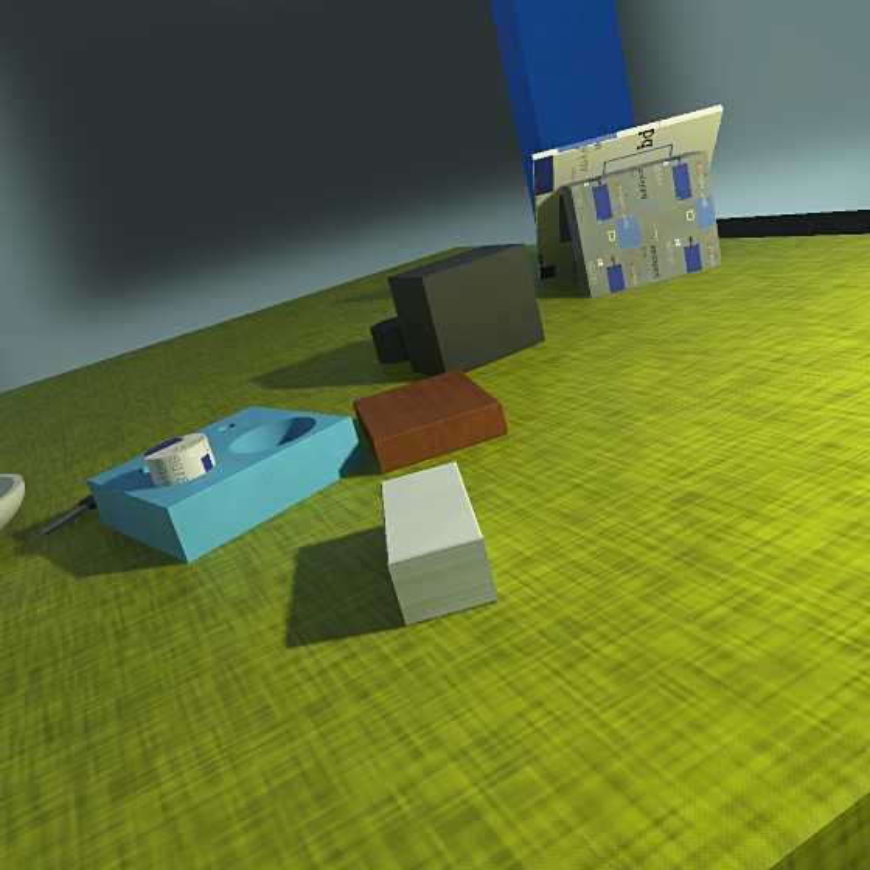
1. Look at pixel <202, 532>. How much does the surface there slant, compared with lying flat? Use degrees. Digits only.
90
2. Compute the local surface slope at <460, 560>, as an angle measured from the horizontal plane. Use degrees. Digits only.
90
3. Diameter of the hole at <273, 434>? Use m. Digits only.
0.05
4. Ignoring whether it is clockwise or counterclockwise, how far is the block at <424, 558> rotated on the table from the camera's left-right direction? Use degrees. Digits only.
84
